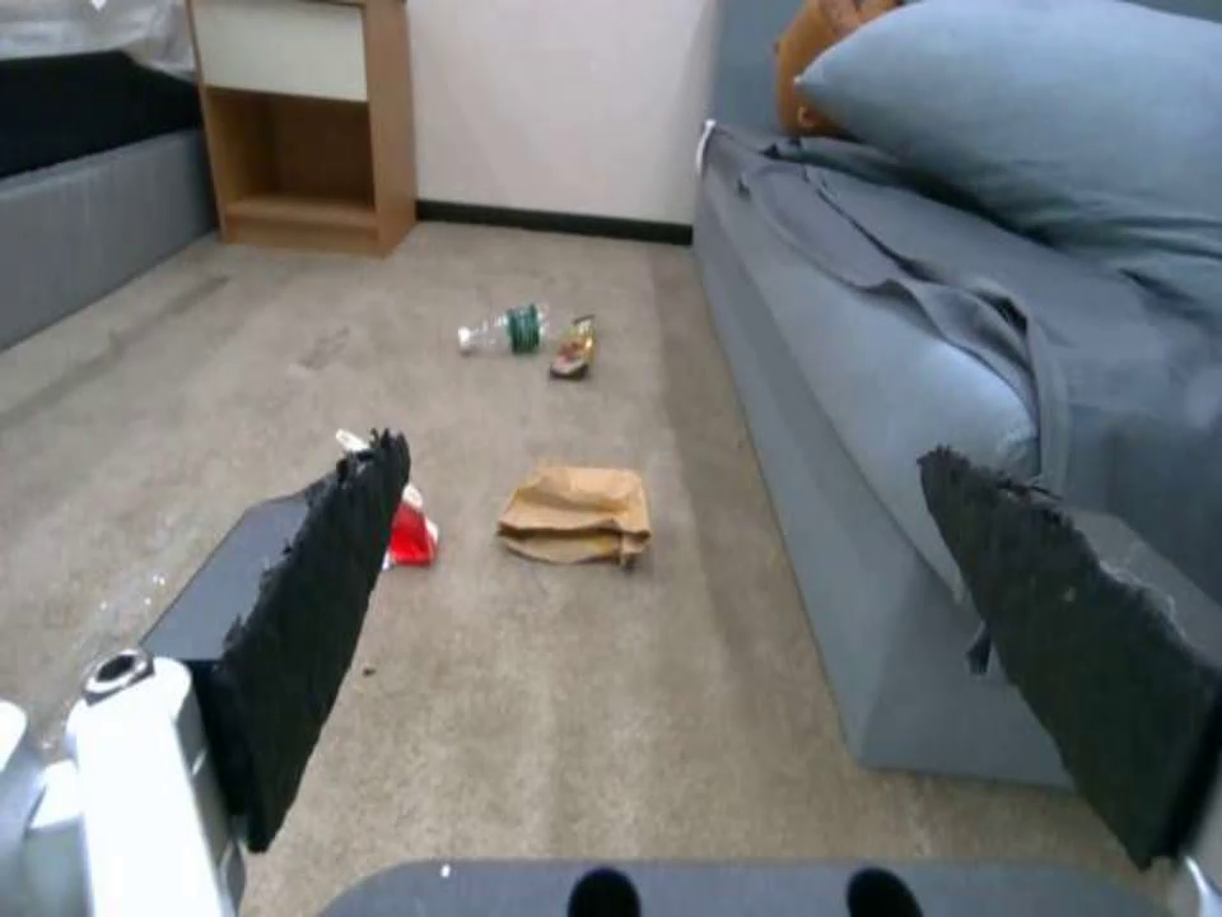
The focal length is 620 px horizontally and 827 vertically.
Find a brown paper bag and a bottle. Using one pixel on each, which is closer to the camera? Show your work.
Brown paper bag: at (570, 513), depth ≈ 75.7 cm
Bottle: at (516, 333), depth ≈ 117.8 cm
Depths: 75.7 < 117.8
Answer: brown paper bag
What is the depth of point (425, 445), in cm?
93.3
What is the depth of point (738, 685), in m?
0.65
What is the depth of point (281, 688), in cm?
7.2
